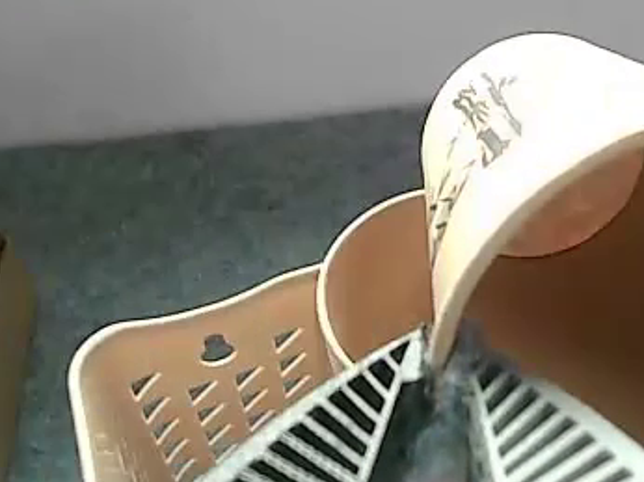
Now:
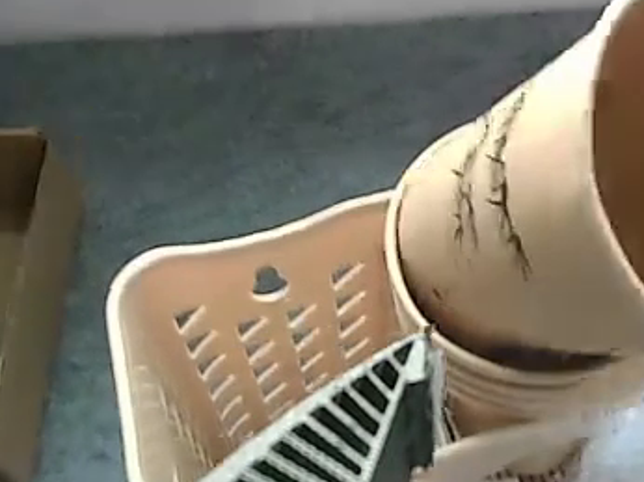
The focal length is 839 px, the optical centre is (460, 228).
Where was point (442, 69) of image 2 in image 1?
[374, 154]
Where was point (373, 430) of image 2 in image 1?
on the gripper
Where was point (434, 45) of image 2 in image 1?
[366, 133]
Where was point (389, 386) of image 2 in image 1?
on the gripper
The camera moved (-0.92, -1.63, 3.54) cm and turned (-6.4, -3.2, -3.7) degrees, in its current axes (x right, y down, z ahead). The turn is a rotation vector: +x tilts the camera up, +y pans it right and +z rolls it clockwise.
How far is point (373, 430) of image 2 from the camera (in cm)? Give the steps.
Same point in image 1: it moves with the camera, so can't triangulate
Estimated depth ≈ 11.4 cm
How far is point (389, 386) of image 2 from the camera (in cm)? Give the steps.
Same point in image 1: it moves with the camera, so can't triangulate
Estimated depth ≈ 12.4 cm
